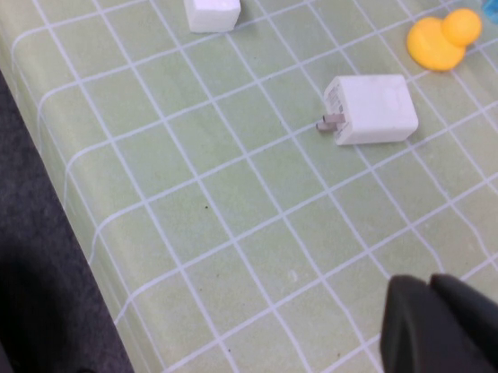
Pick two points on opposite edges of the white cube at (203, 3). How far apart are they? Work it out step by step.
Real size ≈ 4.0 cm
Endpoints: (184, 3), (240, 3)
Size in the image = 240 - 184 = 56 px
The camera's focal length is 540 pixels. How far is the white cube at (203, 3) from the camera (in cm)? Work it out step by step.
Depth = focal length · real size / size in the image = 540 · 4.0 / 56 = 38.6 cm
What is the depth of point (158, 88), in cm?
37.4
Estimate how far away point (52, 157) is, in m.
0.370
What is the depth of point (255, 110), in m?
0.383
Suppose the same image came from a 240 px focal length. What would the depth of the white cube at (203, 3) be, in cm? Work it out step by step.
Depth = focal length · real size / size in the image = 240 · 4.0 / 56 = 17.1 cm
